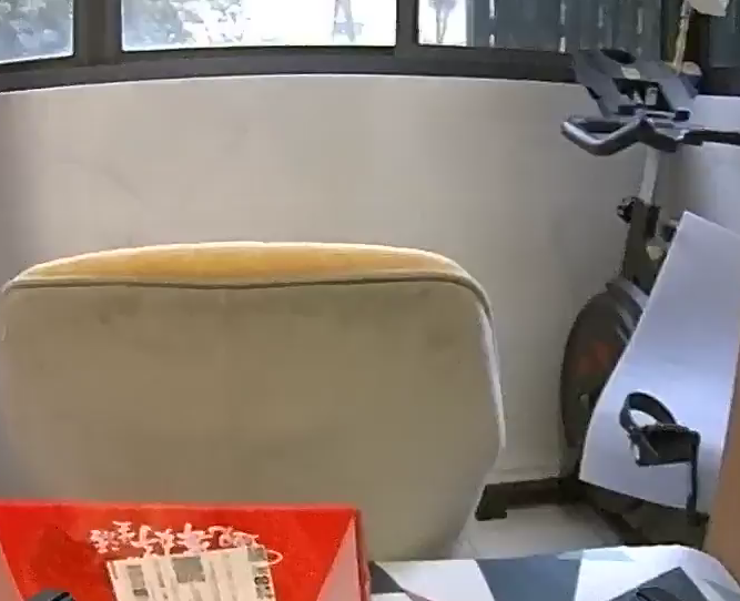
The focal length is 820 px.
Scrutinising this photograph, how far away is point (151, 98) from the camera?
5.815ft

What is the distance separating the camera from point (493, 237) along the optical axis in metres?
1.96

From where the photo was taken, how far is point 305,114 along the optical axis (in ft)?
6.04

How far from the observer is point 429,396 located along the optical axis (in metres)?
0.70

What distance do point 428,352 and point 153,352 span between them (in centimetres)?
22.3

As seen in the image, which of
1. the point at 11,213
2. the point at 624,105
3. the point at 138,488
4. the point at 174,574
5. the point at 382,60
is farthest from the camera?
the point at 382,60

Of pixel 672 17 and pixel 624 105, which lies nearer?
pixel 624 105

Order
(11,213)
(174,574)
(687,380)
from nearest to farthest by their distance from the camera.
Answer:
1. (174,574)
2. (687,380)
3. (11,213)

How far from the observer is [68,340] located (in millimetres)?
647

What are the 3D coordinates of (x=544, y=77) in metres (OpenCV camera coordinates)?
(0.429, -0.560, 1.978)

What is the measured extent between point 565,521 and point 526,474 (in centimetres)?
21.7

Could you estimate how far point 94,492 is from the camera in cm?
73.4

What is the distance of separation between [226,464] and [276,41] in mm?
1460

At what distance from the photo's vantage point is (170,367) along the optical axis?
654 mm

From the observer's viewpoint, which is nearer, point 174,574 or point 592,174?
point 174,574

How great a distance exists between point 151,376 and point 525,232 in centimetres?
143.9

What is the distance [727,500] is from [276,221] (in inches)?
50.81

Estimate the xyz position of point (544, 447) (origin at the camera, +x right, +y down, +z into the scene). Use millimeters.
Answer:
(448, 371, 2071)

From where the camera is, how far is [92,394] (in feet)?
2.21

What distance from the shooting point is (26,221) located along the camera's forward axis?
1779 mm

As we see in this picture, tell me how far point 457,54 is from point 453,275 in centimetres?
145.5

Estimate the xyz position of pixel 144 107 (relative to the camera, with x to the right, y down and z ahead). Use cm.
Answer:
(-49.7, -44.0, 177.3)

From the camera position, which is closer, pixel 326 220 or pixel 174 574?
pixel 174 574
